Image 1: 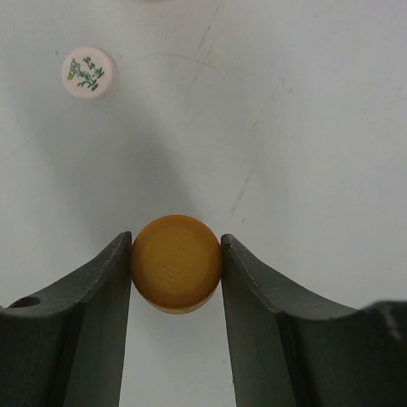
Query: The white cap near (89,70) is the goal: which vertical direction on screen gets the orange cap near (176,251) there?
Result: Up.
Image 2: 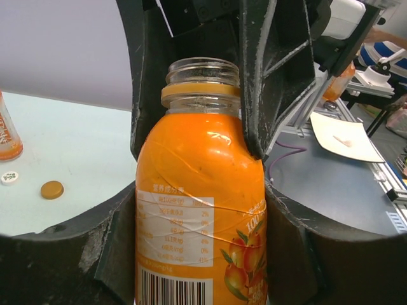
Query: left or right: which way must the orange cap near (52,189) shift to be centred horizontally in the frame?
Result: Right.
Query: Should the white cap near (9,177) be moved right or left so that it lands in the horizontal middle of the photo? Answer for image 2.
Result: Right.
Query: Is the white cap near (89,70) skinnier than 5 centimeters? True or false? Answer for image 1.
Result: True.
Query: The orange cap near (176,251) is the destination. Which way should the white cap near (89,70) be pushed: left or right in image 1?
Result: Right.
